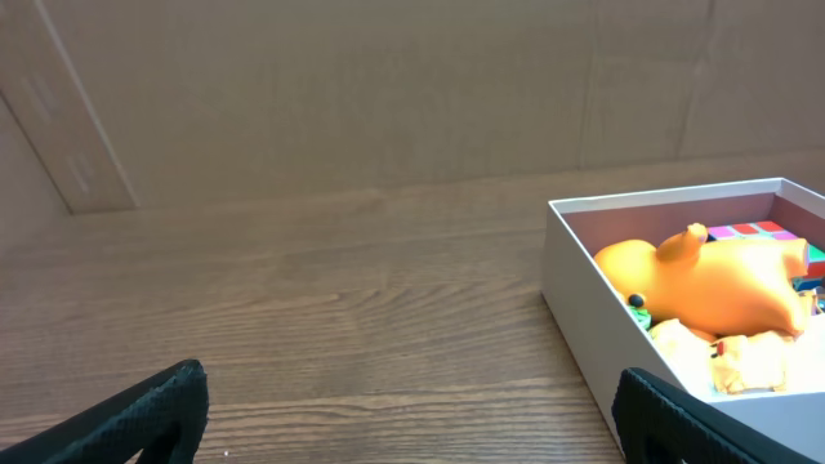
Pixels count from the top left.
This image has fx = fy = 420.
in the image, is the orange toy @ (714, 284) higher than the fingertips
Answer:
yes
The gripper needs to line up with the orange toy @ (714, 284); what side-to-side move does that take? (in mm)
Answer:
right by 192 mm
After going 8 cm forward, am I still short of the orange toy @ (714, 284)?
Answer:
yes
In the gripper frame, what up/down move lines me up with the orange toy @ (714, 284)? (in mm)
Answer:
down by 73 mm
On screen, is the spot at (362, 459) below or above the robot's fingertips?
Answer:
below
